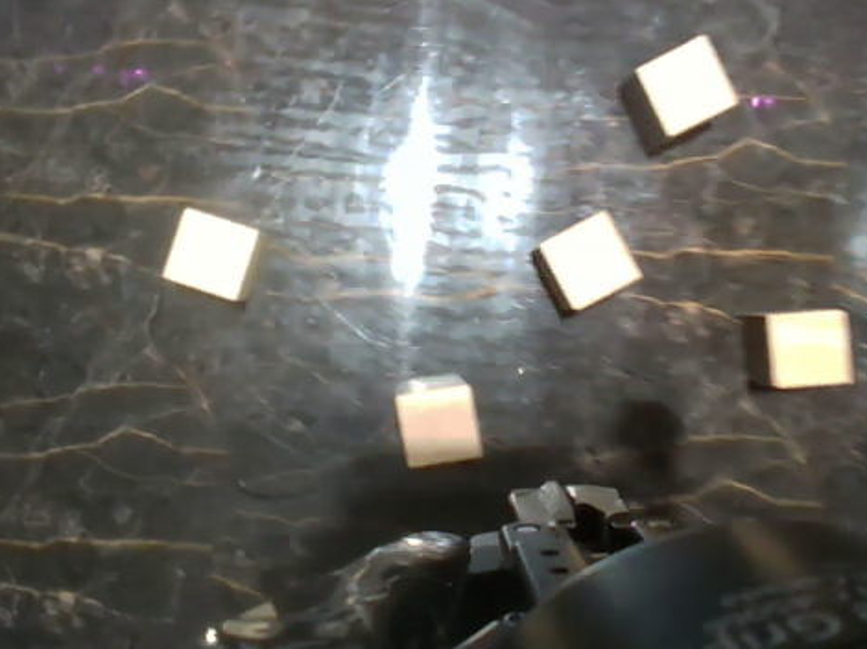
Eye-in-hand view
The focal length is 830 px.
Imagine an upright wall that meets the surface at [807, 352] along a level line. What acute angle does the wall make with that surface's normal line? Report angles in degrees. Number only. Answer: 2
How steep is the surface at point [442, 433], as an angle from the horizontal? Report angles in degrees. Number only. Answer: 2
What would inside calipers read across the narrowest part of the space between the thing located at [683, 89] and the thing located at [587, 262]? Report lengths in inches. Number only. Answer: 1.4
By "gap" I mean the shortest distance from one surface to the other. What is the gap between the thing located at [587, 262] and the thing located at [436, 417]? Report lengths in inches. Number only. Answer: 1.9
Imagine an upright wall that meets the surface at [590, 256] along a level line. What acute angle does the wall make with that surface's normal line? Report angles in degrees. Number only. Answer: 3
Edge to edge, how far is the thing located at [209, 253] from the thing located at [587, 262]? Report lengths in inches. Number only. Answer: 4.3
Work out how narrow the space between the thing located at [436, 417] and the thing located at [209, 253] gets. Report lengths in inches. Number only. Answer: 2.8
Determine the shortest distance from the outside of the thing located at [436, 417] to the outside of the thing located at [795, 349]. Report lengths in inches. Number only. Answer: 4.6
